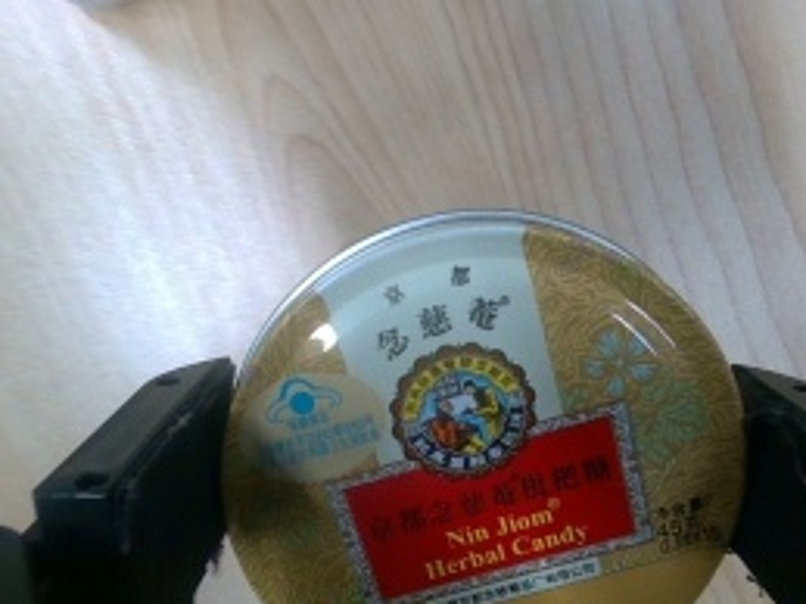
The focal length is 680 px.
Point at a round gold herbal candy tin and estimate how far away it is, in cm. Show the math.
Position in the image: (483, 446)
Edge pixels: (225, 457), (742, 457)
Size in the image = 742 - 225 = 517 px
True size: about 6.7 cm
Depth = focal length * true size / size in the image = 680 * 6.7 / 517 = 8.8 cm
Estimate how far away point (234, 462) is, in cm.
8.7
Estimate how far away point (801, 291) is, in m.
0.186
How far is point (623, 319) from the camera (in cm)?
8.1
